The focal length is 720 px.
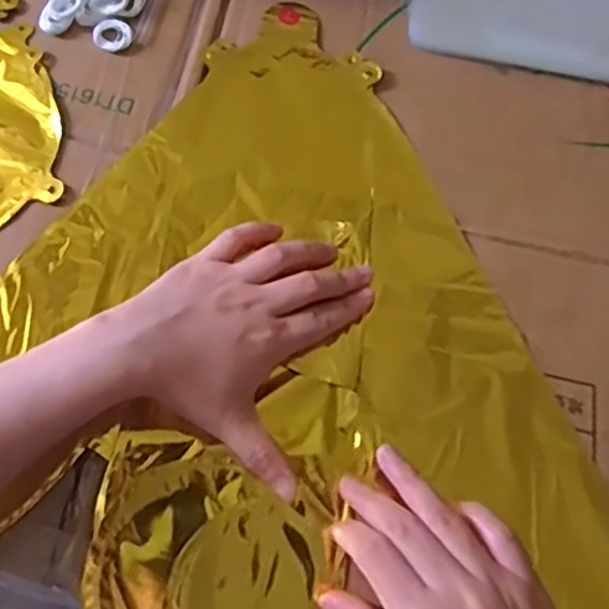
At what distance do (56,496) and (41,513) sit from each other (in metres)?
0.011

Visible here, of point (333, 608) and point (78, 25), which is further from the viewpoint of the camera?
point (78, 25)

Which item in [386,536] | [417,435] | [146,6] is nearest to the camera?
[386,536]

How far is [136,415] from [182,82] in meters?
0.221

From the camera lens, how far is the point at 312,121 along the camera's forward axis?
47.5 cm

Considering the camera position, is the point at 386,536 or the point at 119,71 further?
the point at 119,71

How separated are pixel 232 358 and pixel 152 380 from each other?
0.146 feet

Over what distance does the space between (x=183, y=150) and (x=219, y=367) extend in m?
0.149

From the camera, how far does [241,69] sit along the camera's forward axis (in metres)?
0.478

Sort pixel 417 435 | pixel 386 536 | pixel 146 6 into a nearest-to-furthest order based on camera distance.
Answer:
pixel 386 536 < pixel 417 435 < pixel 146 6

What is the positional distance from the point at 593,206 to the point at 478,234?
0.253 ft

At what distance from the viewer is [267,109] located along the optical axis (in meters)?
0.474

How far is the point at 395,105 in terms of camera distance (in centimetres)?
49.0

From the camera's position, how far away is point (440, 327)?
0.447 metres

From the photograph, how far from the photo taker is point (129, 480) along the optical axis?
0.406 meters

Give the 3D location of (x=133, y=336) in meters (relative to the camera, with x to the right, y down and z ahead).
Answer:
(-0.090, 0.015, 0.376)

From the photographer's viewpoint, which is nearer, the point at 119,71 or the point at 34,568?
the point at 34,568

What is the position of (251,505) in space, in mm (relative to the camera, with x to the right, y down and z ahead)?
(-32, 101, 411)

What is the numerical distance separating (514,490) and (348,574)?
9.8 cm

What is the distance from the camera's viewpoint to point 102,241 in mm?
435

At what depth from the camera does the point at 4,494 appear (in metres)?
0.395

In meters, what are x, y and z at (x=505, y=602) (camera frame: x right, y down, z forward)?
(0.082, 0.121, 0.366)

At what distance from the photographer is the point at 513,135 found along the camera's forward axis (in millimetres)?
496
